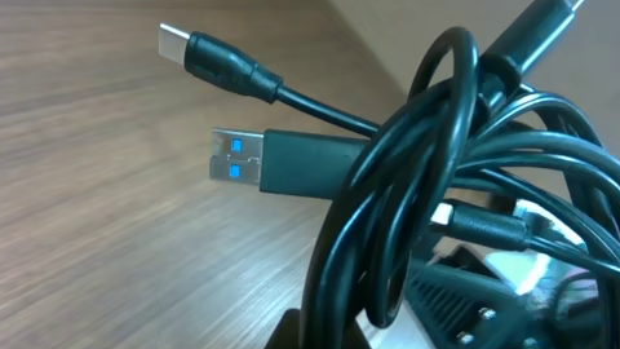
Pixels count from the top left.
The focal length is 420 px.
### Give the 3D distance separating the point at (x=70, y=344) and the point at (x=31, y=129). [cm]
20.5 cm

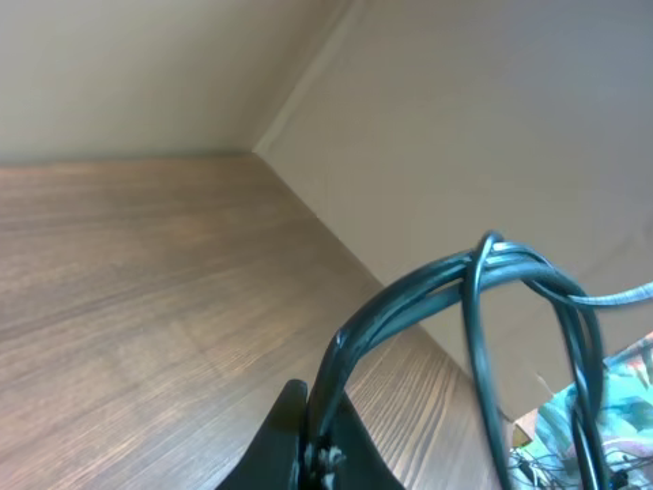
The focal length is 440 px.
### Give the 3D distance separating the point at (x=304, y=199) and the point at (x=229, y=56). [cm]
36.1 cm

